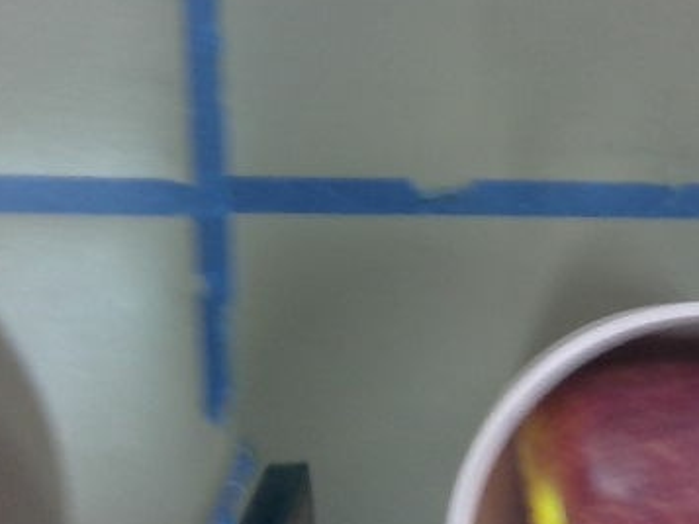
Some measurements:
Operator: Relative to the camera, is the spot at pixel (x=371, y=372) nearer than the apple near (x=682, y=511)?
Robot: no
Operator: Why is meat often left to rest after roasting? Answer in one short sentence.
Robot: Resting helps the meat keep more of its juices when it is cut.
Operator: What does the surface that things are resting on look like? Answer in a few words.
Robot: A plain, greyish flat surface
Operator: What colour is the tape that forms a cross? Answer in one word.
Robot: Blue
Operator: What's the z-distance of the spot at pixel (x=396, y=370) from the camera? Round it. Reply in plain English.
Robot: Depth: 26 cm.
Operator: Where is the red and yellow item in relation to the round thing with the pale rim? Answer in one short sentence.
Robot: The red and yellow item is inside the round container with the pale rim.
